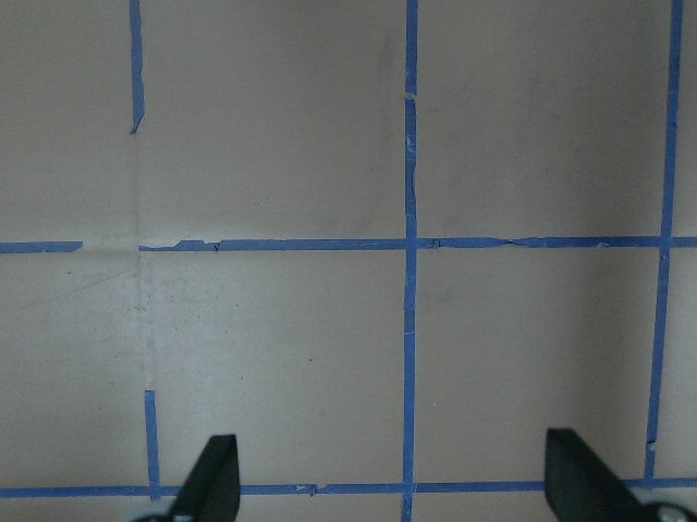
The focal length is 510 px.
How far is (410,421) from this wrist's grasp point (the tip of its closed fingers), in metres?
0.342

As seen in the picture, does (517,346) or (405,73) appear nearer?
(405,73)

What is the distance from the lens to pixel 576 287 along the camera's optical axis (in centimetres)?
47.4

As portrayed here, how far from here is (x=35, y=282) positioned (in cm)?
46.6

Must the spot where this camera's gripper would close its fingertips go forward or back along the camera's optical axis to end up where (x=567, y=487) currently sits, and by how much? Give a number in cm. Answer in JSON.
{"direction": "back", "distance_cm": 3.1}

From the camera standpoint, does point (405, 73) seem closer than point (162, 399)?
Yes

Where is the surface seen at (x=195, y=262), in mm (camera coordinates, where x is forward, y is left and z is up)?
(467, 143, -1)

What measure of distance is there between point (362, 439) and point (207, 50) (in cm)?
38.6

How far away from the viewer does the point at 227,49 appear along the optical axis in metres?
0.446

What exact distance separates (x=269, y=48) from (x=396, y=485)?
425 mm

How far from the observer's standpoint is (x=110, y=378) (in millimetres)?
478

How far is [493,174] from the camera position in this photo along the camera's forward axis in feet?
1.514

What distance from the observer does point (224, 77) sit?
0.449 metres

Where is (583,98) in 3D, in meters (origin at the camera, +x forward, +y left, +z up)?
(0.455, -0.209, 0.147)

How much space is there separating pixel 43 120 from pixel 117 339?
0.686 ft

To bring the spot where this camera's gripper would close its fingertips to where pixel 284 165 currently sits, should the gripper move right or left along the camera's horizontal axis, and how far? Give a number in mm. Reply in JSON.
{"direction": "left", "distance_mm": 71}

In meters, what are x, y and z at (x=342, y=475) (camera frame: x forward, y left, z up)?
(0.491, 0.008, -0.208)

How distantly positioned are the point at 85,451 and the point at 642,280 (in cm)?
55.3

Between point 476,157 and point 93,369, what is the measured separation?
0.407m

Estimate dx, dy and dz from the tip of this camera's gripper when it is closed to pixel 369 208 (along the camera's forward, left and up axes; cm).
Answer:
(30.3, -0.6, 10.6)

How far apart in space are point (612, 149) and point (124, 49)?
0.446m

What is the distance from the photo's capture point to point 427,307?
47.4 cm

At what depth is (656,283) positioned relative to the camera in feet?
1.556

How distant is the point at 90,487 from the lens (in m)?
0.489

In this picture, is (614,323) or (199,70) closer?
(199,70)
